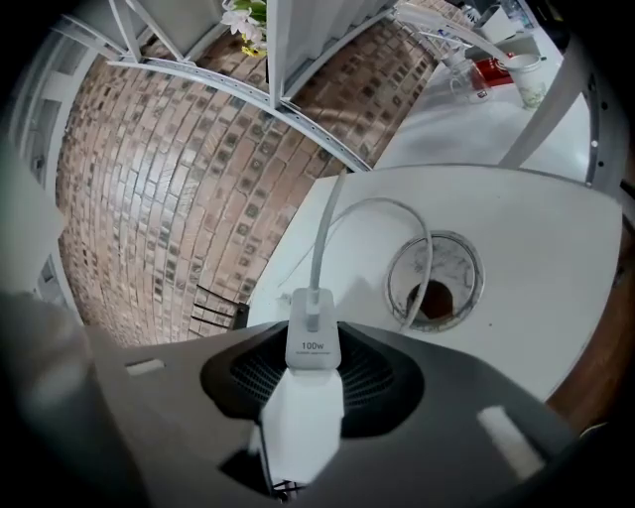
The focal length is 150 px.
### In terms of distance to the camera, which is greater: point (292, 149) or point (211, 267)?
point (211, 267)

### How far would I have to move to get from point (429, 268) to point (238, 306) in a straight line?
588 mm

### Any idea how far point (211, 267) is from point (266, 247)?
259 mm

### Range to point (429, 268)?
80 mm

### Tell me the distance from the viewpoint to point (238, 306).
501 mm

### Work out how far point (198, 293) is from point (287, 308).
642 mm

